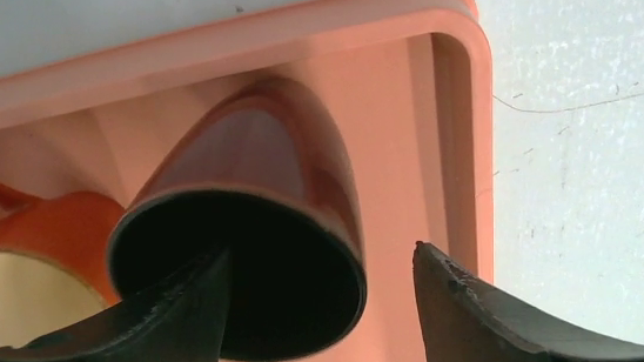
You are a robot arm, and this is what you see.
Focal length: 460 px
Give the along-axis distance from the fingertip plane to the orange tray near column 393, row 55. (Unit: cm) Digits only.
6.9
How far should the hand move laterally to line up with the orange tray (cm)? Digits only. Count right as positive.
+2.6
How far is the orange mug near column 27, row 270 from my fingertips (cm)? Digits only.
10.6
